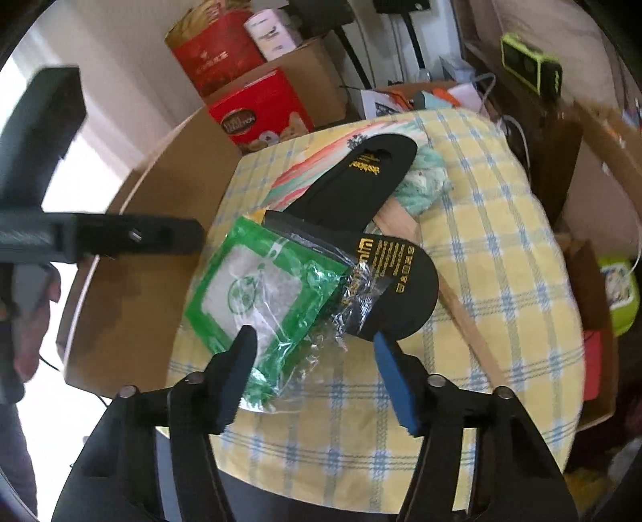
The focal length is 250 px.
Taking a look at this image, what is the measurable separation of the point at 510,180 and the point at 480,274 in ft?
0.342

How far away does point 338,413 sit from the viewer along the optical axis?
137 mm

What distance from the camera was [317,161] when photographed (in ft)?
0.890

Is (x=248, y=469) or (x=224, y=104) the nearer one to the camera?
(x=248, y=469)

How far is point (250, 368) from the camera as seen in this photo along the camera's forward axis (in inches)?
4.03

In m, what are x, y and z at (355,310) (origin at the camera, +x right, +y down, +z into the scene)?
(0.026, 0.028, 0.154)

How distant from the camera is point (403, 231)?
0.566ft

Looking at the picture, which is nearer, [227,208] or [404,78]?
[227,208]

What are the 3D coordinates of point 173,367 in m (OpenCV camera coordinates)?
(-0.146, 0.104, 0.211)

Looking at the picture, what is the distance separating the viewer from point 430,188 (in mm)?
181

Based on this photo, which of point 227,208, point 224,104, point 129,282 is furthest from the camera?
point 224,104

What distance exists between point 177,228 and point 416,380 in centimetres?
13.0

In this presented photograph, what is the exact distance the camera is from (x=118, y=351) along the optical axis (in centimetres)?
16.5

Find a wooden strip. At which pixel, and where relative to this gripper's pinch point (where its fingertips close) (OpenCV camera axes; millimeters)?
[461, 309], offset (91, -10, 4)

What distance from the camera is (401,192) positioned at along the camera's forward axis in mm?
190

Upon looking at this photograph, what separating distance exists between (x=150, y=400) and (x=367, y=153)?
24.9cm

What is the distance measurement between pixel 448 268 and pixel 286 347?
12.4cm

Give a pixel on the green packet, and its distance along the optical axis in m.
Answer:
[257,288], 0.188 m

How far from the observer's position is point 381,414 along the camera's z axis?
12.7 centimetres
